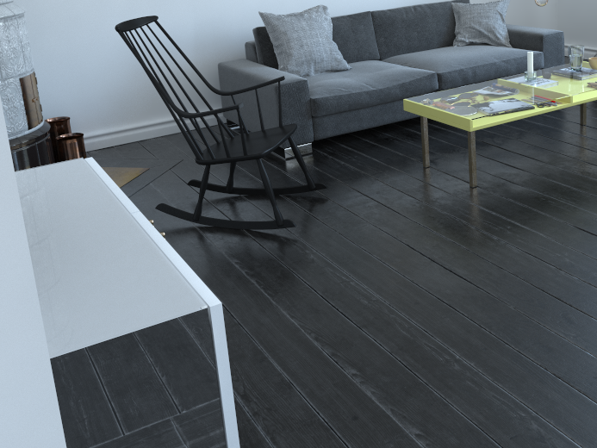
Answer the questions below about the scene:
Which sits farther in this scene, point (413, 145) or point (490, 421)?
point (413, 145)

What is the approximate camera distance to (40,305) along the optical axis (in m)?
8.90

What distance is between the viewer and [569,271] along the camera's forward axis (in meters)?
3.01

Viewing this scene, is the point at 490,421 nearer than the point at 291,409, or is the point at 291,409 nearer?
the point at 490,421

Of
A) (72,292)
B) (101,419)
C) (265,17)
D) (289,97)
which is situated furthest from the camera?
(72,292)

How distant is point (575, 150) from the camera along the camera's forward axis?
434 centimetres

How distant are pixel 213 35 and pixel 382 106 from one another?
1417mm

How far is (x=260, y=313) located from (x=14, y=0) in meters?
3.01

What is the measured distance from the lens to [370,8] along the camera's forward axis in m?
5.90

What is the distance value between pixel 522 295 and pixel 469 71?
256cm

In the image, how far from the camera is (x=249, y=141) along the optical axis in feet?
12.6

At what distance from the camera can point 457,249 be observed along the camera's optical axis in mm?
3294

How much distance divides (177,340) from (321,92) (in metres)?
3.37

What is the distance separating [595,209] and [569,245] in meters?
0.43

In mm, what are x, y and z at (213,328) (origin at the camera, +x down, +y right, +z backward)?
(196, -161, -1519)

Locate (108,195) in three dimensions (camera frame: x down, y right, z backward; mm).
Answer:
(-371, -2333, -9612)

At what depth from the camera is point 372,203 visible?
12.7 ft

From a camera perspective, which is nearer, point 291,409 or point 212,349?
point 212,349

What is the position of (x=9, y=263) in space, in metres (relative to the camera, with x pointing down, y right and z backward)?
(0.03, -0.21, -0.59)

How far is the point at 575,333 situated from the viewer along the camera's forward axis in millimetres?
2609

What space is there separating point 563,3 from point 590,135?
8.71 feet

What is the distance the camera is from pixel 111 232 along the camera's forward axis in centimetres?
932

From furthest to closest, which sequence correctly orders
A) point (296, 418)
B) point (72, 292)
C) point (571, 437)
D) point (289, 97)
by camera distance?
point (72, 292) → point (289, 97) → point (296, 418) → point (571, 437)
